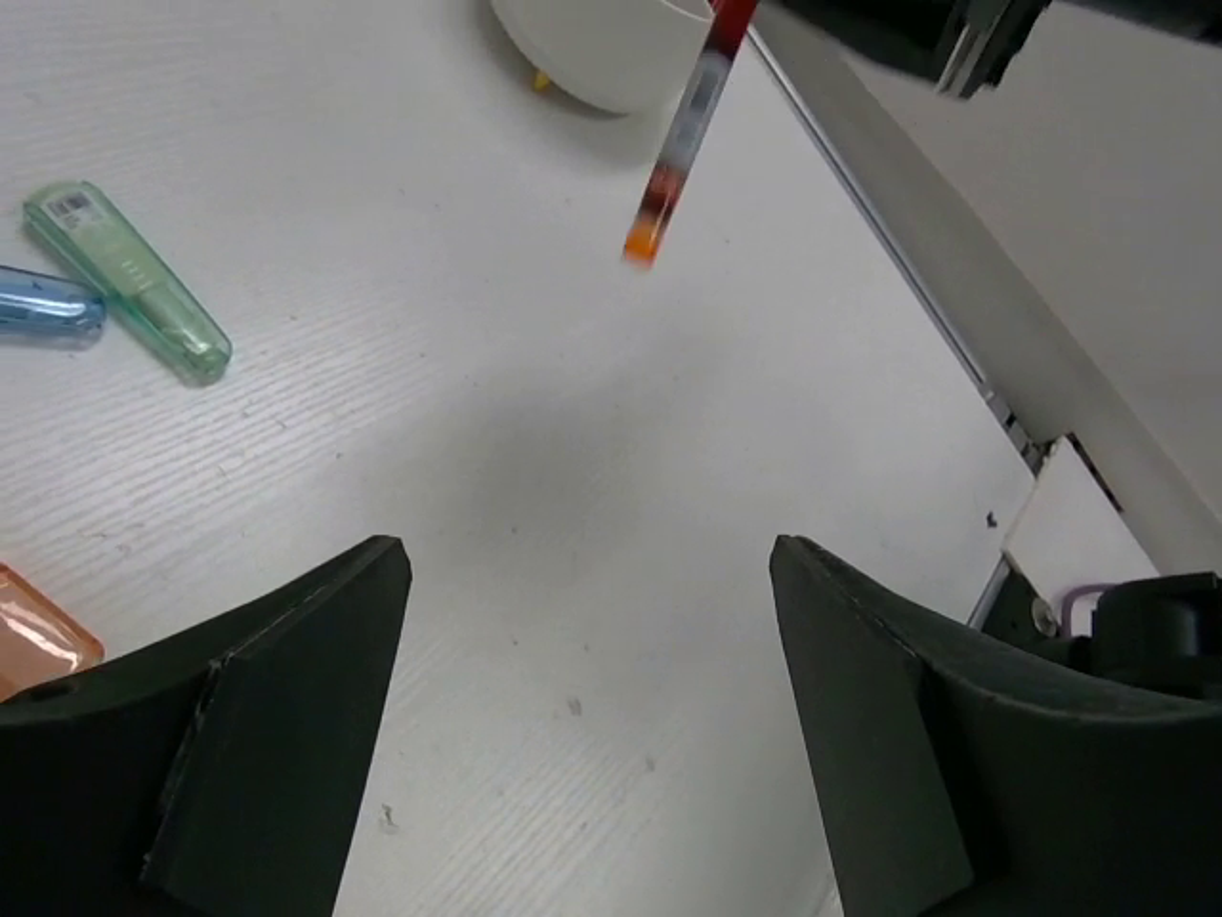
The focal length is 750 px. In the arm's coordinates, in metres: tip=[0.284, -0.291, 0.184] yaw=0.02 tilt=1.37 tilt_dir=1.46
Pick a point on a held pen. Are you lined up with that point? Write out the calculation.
Held pen: at (678, 144)
Where the gripper would land, going straight down: (359, 680)
Gap right in the picture ≈ 0.019 m
Gap up in the picture ≈ 0.113 m
Picture right, in the arm's axes = (cos(yaw), sin(yaw)) = (cos(0.02), sin(0.02)) = (1.000, 0.020)
Picture up, in the arm's axes = (-sin(yaw), cos(yaw)) = (-0.020, 1.000)
Move = gap right · picture right + gap up · picture up = 0.019 · (1.000, 0.020) + 0.113 · (-0.020, 1.000) = (0.017, 0.113) m
Target = tip + move = (0.284, -0.291) + (0.017, 0.113) = (0.301, -0.178) m
Distance to move = √(0.017² + 0.113²) = 0.114 m
Lined up (within 0.02 m)? 0.114 ≥ 0.02, so no
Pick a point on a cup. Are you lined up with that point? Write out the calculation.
Cup: at (592, 48)
Where the gripper would land, going straight down: (359, 680)
Gap right in the picture ≈ 0.063 m
Gap up in the picture ≈ 0.334 m
Picture right, in the arm's axes = (cos(yaw), sin(yaw)) = (cos(0.02), sin(0.02)) = (1.000, 0.020)
Picture up, in the arm's axes = (-sin(yaw), cos(yaw)) = (-0.020, 1.000)
Move = gap right · picture right + gap up · picture up = 0.063 · (1.000, 0.020) + 0.334 · (-0.020, 1.000) = (0.056, 0.335) m
Target = tip + move = (0.284, -0.291) + (0.056, 0.335) = (0.340, 0.044) m
Distance to move = √(0.056² + 0.335²) = 0.340 m
Lined up (within 0.02 m)? 0.340 ≥ 0.02, so no
